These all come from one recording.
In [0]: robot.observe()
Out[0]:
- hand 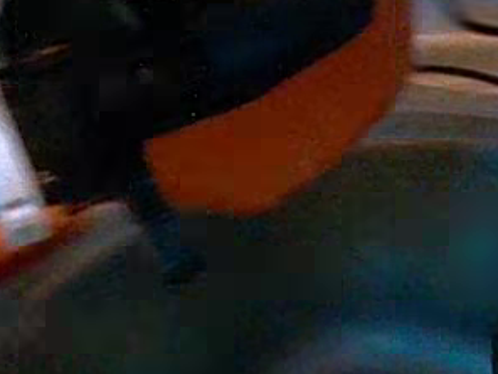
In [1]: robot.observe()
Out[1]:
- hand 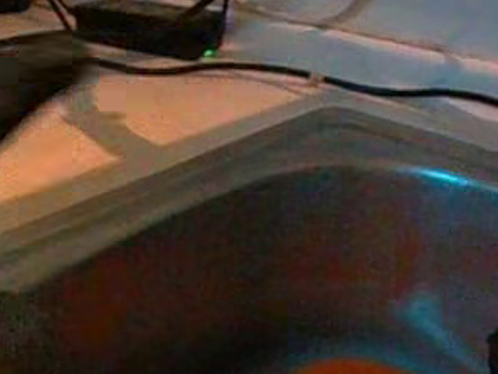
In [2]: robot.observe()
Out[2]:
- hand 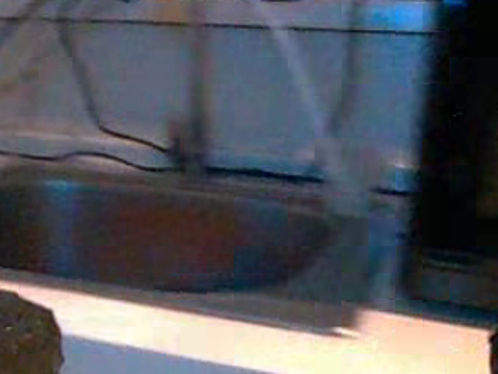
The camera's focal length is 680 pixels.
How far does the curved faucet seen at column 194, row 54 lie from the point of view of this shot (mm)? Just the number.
852
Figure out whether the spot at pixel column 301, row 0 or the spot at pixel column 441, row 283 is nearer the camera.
spot at pixel column 441, row 283
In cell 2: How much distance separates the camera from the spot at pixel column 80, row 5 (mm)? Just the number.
899
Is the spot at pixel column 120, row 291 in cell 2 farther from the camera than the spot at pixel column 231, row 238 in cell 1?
Yes.
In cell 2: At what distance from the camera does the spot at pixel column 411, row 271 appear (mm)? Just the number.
482
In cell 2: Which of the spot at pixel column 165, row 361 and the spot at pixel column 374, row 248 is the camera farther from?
spot at pixel column 374, row 248
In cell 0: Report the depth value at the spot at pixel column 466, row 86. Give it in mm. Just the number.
486
